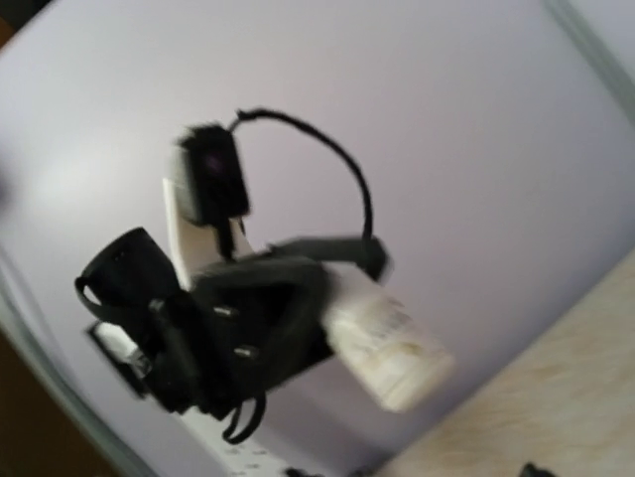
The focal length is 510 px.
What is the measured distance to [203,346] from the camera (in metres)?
0.246

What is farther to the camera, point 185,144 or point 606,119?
point 606,119

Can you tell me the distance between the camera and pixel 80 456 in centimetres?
132.7

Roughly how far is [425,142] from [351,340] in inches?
24.81

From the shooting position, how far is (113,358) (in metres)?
0.569

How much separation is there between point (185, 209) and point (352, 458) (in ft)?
2.161

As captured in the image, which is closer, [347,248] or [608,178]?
[347,248]

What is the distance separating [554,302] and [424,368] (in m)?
0.698

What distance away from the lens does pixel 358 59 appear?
0.773m

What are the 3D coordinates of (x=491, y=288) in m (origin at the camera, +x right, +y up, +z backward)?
(0.288, -0.080, -0.786)

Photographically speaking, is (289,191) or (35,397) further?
(35,397)

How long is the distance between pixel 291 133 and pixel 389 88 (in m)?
0.170

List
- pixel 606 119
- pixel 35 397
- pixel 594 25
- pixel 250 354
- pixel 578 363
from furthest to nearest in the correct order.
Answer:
pixel 35 397 > pixel 606 119 > pixel 594 25 > pixel 578 363 > pixel 250 354

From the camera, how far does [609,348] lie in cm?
58.0

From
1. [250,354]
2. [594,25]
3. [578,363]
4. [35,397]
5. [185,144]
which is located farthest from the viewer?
[35,397]

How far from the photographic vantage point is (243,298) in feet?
0.778

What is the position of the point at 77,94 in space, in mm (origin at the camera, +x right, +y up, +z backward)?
(-399, 244, -797)

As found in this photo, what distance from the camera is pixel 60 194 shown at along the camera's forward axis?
2.638 ft

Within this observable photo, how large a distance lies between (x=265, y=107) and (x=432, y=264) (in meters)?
0.360

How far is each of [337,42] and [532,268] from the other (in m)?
0.480

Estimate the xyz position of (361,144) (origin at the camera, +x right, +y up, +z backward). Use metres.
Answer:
(0.076, 0.146, -0.779)

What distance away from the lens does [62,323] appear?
0.813 m

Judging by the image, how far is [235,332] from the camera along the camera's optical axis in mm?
235
